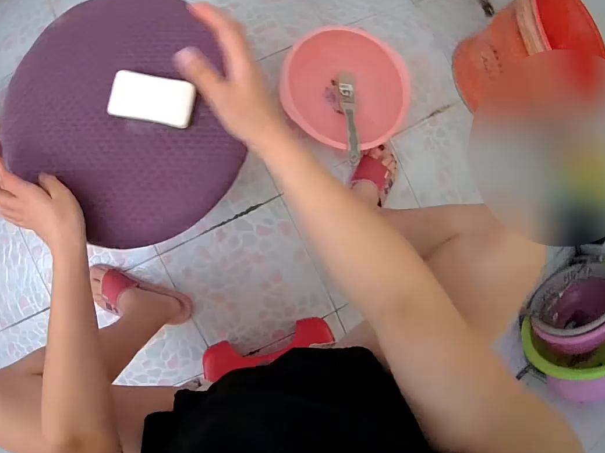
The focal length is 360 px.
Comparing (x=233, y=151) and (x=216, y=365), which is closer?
(x=233, y=151)

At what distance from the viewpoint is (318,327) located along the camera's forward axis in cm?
78.3

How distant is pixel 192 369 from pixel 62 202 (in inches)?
22.02

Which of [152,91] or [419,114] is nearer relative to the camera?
[152,91]

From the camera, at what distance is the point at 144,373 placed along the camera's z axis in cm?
72.8

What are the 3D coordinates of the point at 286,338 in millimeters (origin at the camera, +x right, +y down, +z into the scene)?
(-29, 256, 797)

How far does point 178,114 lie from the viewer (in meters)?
0.376

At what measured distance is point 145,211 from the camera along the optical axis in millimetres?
392

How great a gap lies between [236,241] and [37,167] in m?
0.469

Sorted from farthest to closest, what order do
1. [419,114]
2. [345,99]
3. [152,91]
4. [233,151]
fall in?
[419,114]
[345,99]
[233,151]
[152,91]

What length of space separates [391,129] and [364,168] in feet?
0.352

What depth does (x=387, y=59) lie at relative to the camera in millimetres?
708

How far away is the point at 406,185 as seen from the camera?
0.849 metres

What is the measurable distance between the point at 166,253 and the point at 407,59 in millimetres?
751

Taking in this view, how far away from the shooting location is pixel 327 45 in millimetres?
726

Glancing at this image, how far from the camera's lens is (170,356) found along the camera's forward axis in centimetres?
74.6

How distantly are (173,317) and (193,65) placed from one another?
0.543 m

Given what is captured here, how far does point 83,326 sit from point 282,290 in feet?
1.669

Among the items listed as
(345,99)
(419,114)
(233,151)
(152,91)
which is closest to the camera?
(152,91)

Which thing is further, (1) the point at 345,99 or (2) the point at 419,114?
(2) the point at 419,114

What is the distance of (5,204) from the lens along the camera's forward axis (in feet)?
1.008

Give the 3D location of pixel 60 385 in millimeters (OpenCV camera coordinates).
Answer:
(-228, 168, 272)

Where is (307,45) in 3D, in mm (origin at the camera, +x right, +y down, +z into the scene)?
(25, -402, 735)
